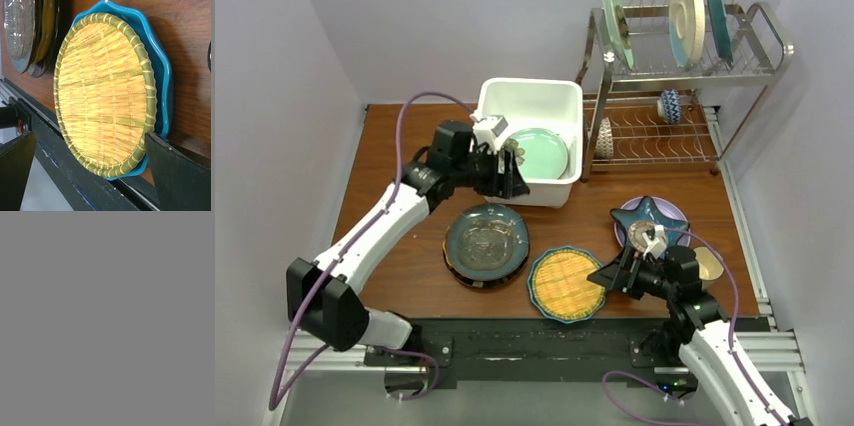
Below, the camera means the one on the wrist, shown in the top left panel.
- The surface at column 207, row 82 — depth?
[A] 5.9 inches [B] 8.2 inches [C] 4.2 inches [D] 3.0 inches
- [A] 5.9 inches
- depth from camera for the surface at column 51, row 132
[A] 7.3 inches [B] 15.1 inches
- [B] 15.1 inches
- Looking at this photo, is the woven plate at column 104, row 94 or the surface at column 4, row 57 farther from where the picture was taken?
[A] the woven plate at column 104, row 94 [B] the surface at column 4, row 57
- [B] the surface at column 4, row 57
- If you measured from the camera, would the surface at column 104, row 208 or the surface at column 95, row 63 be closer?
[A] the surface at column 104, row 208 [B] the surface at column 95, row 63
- [B] the surface at column 95, row 63
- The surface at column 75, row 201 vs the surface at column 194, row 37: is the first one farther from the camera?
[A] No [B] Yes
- [B] Yes
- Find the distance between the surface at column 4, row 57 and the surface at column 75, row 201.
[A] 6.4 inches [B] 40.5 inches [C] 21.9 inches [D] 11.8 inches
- [C] 21.9 inches
